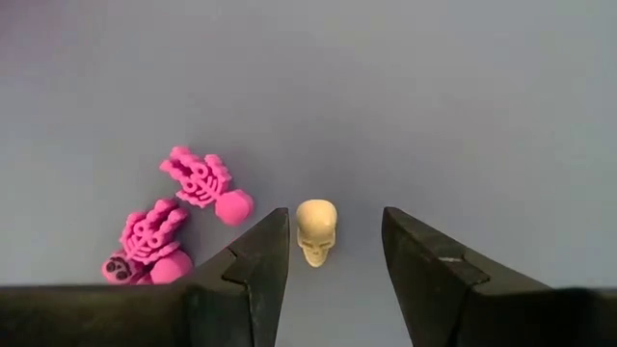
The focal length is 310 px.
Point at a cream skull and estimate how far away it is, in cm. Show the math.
Position in the image: (315, 229)
Edge pixels: (296, 233), (335, 233)
Apparent size = 335 − 296 = 39 px
Actual size ≈ 1.4 cm
Distance from the camera = focal length × actual size / apparent size = 310 × 1.4 / 39 = 11.1 cm
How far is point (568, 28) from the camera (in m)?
0.110
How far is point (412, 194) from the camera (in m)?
0.116
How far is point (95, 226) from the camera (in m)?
0.116
